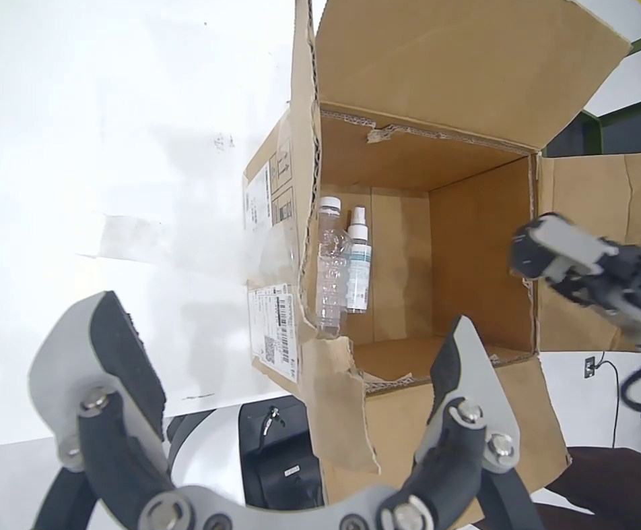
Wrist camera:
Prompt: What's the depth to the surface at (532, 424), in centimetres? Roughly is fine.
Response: 33

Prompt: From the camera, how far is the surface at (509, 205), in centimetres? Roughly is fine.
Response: 42

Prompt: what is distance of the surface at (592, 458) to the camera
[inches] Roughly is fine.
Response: 31

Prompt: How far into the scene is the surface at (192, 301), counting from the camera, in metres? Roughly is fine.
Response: 0.35

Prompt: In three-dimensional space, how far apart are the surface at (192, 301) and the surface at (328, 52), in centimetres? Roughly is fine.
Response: 27

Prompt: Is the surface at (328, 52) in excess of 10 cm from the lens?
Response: yes

